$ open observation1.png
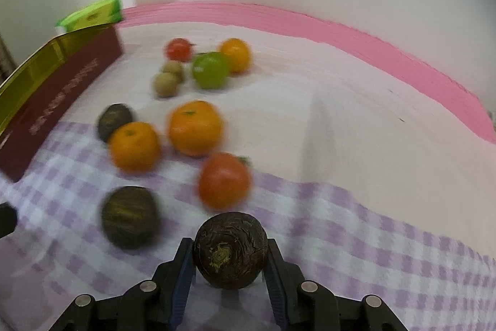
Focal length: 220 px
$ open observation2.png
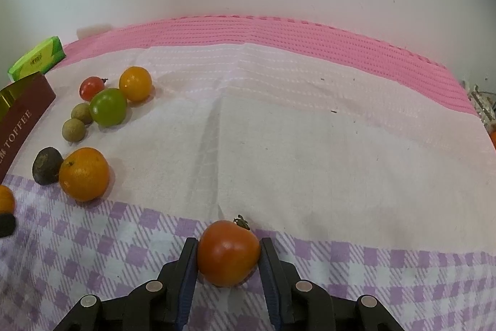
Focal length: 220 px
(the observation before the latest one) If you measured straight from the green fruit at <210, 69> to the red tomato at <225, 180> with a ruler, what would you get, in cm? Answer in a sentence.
I'd say 11.4 cm.

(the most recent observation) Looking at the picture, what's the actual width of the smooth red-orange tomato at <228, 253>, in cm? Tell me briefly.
Somewhere near 3.3 cm.

